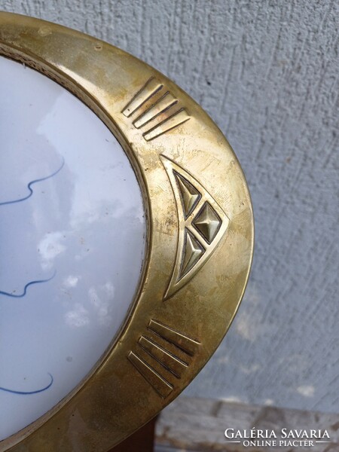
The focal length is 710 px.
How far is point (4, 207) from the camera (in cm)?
39.2
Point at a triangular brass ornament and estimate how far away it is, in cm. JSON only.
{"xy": [192, 225], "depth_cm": 38.4}
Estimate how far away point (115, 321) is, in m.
0.390
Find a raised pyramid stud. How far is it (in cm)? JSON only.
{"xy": [190, 254], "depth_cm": 38.4}
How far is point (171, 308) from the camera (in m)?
0.382
